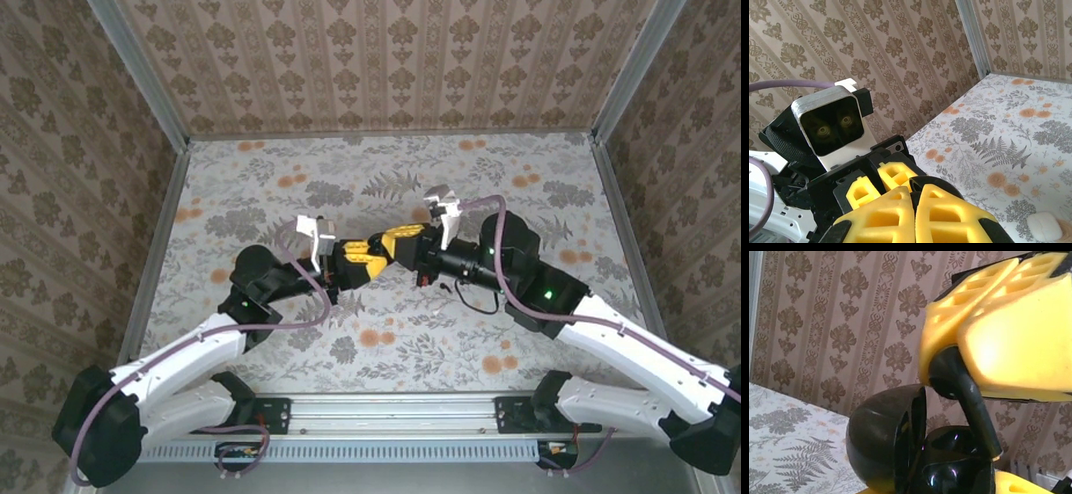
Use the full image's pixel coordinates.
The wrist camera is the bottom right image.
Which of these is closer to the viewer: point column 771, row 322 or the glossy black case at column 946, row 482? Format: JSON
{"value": "glossy black case at column 946, row 482"}
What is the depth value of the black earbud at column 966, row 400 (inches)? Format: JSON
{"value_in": 3.2}
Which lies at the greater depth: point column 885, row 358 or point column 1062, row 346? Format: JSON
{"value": "point column 885, row 358"}
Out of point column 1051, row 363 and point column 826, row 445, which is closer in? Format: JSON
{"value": "point column 1051, row 363"}
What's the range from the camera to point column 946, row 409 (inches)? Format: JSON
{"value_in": 29.8}
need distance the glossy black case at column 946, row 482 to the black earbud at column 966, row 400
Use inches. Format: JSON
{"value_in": 0.8}
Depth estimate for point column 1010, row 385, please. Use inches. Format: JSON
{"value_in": 3.3}
